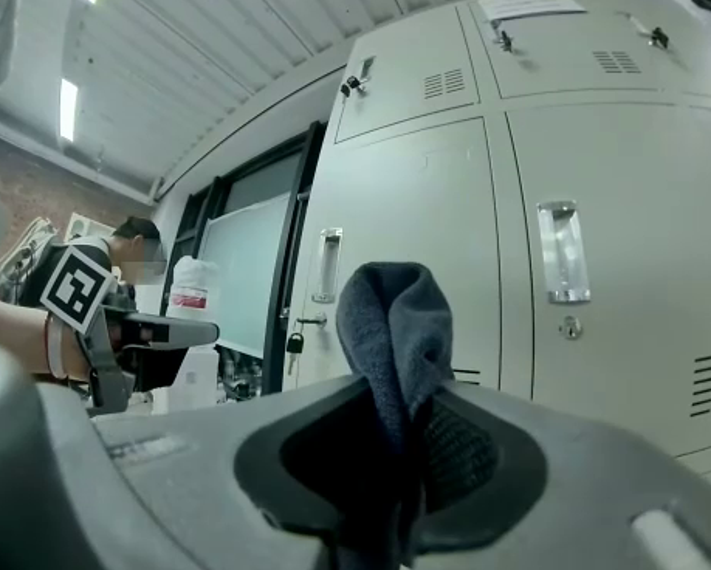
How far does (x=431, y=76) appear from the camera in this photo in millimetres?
297

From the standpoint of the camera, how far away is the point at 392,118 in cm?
32.5

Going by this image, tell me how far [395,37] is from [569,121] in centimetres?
47.8

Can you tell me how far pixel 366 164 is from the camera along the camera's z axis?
334mm

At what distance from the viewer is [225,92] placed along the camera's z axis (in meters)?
1.715

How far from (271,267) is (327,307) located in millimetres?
1558

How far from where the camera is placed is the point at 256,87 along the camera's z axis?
1.665 metres

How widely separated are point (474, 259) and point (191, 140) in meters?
3.642

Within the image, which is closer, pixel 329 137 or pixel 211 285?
pixel 329 137

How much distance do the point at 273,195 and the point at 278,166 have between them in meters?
0.374

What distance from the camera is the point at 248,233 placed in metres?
2.054

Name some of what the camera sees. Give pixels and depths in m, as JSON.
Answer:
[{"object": "cloth", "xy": [397, 318], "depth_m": 0.104}, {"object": "locker doors", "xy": [597, 138], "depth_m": 0.151}]

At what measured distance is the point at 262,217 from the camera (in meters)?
1.969

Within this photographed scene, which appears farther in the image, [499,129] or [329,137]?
[329,137]

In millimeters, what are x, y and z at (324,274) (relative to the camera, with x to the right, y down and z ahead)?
(-45, -14, 337)

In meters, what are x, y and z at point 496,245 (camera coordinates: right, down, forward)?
(0.147, -0.039, 0.214)

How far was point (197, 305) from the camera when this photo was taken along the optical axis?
47.32 inches

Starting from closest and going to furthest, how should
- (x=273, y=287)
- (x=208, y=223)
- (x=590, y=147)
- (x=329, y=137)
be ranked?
(x=590, y=147)
(x=329, y=137)
(x=273, y=287)
(x=208, y=223)
